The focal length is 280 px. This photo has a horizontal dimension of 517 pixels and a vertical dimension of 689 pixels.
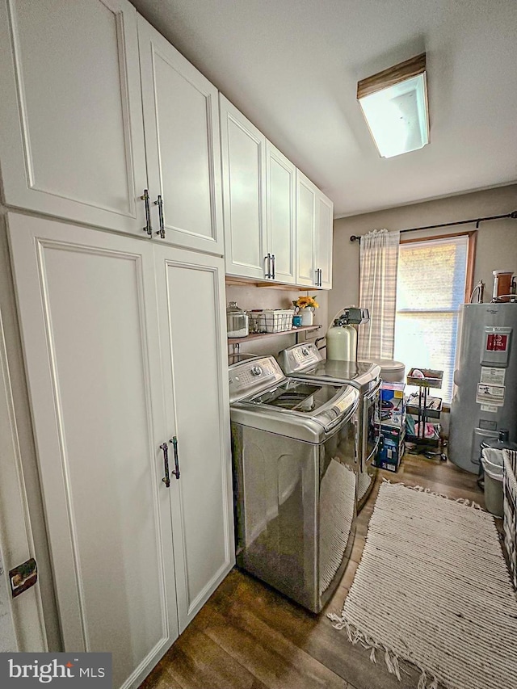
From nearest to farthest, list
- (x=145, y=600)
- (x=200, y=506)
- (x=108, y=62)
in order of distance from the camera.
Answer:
(x=108, y=62) < (x=145, y=600) < (x=200, y=506)

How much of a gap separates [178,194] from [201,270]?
12.3 inches

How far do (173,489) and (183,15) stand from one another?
6.02 ft

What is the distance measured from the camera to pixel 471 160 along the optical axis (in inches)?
84.0

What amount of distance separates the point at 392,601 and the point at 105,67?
2546 millimetres

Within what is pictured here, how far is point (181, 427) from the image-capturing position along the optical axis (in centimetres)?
121

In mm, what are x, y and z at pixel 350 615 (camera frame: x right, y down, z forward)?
(458, 1340, 1389)

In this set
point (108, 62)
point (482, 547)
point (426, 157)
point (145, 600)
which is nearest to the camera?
point (108, 62)

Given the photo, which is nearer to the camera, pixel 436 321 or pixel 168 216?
pixel 168 216

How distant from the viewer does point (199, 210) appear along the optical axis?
4.02ft

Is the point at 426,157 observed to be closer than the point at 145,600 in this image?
No

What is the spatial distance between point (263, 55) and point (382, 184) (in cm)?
171

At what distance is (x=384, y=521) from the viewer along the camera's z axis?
1989mm

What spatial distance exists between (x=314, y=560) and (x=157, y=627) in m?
0.72

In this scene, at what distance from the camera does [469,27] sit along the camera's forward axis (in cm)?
111

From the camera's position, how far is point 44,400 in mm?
767

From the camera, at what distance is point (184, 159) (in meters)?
1.15

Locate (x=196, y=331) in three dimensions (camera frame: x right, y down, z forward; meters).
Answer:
(-0.28, -0.06, 1.27)

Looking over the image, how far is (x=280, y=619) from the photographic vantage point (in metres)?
1.37

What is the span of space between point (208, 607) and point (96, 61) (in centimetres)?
228

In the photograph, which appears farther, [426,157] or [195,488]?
[426,157]

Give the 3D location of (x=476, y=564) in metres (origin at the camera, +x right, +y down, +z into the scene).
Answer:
(1.27, 1.29, 1.64)

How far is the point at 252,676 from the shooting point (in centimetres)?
115
